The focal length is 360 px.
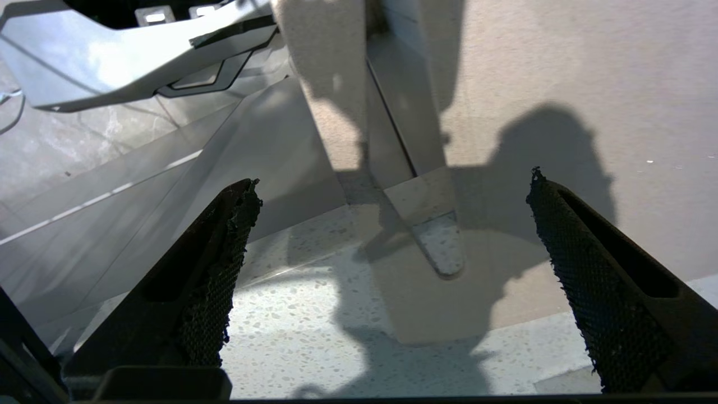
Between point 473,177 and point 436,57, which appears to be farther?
point 473,177

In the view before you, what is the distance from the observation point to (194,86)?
686 mm

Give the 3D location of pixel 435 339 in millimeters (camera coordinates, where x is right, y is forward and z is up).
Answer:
(46, 217, -82)

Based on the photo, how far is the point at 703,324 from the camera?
0.065 metres

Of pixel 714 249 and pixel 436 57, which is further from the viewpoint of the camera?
pixel 714 249

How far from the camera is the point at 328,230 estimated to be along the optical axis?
200 mm

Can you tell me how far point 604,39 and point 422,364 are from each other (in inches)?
7.97

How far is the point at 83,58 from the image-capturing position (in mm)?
626

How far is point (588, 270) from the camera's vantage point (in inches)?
3.42

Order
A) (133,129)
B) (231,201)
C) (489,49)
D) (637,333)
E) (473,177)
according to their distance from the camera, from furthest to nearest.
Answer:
(133,129) > (473,177) > (489,49) > (231,201) > (637,333)

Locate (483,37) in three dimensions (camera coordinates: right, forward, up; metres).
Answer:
(0.046, 0.130, 0.060)

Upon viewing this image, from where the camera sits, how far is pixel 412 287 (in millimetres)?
194

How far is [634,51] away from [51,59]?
83.5 cm

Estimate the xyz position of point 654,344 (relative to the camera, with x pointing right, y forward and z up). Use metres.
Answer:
(0.055, 0.066, -0.026)

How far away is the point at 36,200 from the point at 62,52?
43.6cm

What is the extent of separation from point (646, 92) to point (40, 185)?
1283 millimetres

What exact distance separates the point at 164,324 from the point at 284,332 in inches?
6.14

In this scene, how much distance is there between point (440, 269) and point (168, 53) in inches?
25.08

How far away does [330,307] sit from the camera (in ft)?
0.670

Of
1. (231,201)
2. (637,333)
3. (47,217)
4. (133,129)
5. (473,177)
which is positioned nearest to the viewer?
(637,333)

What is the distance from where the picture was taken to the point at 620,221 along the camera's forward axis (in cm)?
17.6

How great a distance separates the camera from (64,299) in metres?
0.320

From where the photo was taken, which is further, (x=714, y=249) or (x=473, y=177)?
(x=714, y=249)
